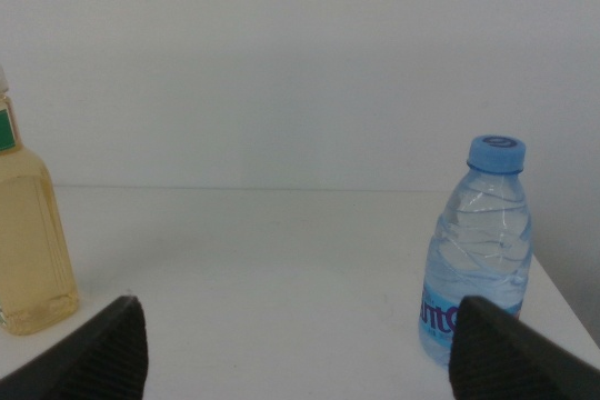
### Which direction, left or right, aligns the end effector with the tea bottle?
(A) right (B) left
B

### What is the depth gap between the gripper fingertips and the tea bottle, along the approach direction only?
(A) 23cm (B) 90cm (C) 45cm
A

